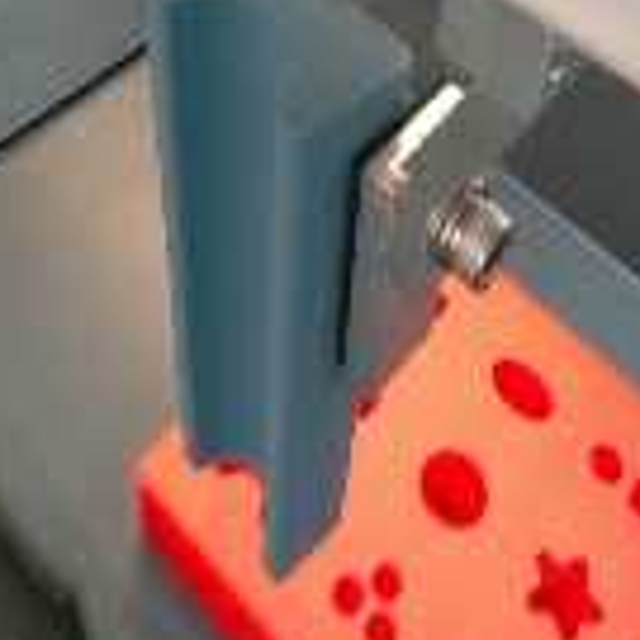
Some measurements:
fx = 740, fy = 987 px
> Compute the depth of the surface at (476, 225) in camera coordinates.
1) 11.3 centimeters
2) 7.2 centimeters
1)
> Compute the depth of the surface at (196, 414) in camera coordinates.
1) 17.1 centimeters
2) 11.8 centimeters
1)
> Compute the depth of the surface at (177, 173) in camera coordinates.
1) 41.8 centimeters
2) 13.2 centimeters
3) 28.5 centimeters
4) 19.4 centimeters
2)
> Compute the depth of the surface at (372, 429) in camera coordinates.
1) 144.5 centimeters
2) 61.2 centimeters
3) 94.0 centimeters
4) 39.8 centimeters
4)
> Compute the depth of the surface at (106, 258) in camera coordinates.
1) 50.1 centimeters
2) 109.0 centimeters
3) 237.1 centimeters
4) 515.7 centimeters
1)
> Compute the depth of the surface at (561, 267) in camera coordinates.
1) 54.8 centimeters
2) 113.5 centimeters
1)
